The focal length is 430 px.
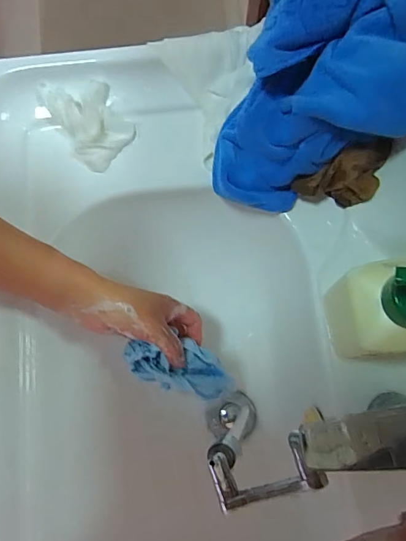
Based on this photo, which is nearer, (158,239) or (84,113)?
(84,113)

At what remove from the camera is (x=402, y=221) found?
426 mm

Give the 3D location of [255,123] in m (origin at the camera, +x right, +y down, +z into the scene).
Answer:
(0.052, -0.144, 0.432)

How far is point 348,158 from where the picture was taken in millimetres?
422

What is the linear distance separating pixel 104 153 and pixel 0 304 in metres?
0.194

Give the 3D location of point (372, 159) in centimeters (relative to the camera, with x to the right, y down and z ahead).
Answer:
(16.4, -10.7, 42.6)

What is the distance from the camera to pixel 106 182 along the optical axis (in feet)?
1.597

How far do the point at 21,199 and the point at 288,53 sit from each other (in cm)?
30.1

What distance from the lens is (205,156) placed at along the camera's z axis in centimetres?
48.5

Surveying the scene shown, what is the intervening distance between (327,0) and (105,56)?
22.8cm

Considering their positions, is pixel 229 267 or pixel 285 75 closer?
pixel 285 75

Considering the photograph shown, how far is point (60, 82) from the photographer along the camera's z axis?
0.478m

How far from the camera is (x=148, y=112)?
19.35 inches

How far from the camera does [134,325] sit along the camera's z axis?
0.408 m

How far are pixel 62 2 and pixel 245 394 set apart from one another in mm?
1525

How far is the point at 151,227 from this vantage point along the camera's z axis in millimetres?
529

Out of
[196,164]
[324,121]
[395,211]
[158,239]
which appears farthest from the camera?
[158,239]

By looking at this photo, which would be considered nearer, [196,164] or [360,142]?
[360,142]

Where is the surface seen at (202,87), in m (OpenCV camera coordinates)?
(0.000, -0.197, 0.478)

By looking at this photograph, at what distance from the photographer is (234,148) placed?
0.448m

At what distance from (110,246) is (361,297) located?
30.9 cm

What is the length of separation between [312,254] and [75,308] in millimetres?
252

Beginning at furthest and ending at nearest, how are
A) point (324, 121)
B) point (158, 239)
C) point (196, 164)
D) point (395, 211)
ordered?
1. point (158, 239)
2. point (196, 164)
3. point (395, 211)
4. point (324, 121)
